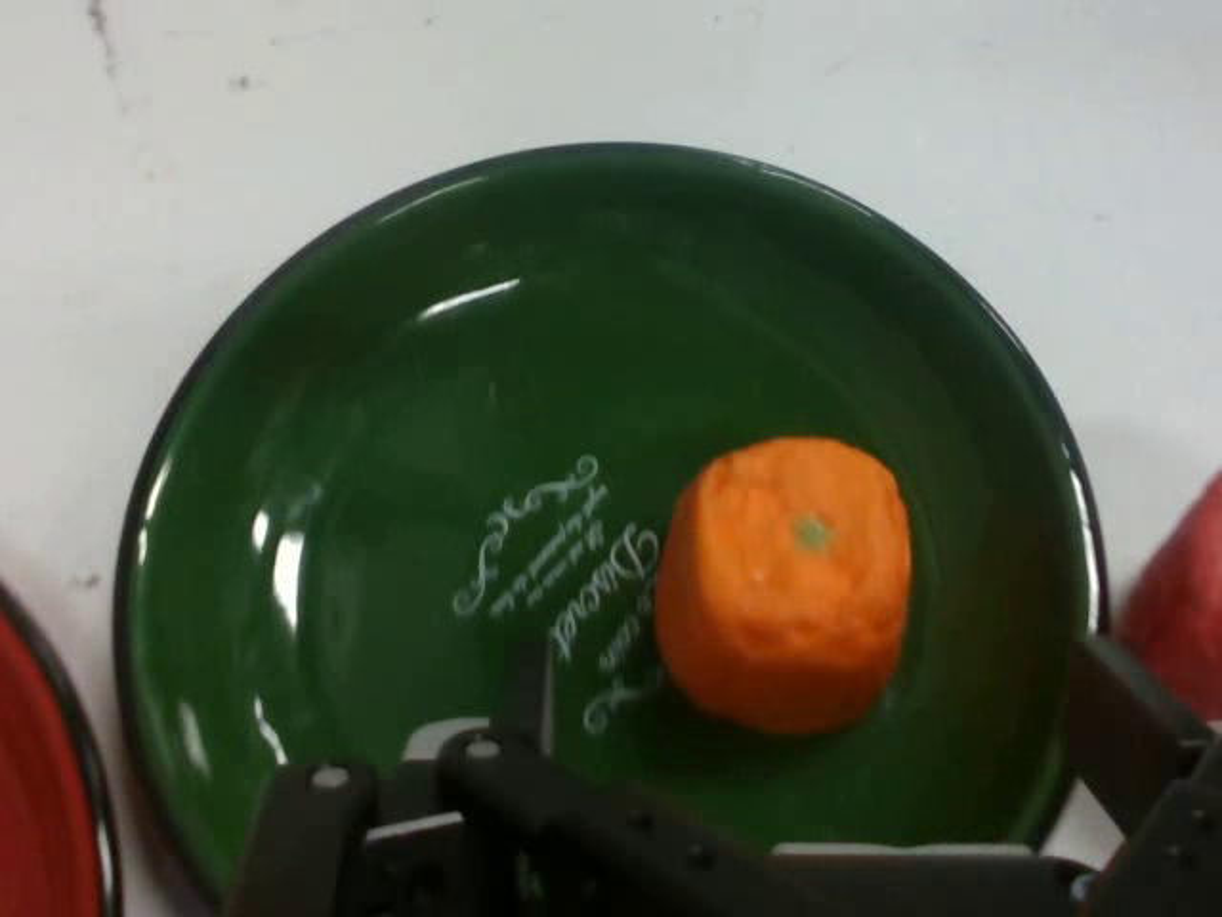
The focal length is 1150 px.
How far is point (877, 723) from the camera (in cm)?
26.9
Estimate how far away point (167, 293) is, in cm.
33.0
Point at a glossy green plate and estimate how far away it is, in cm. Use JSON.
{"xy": [380, 478], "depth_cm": 29.7}
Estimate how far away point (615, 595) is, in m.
0.28
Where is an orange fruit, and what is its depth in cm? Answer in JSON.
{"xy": [787, 581], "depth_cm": 23.5}
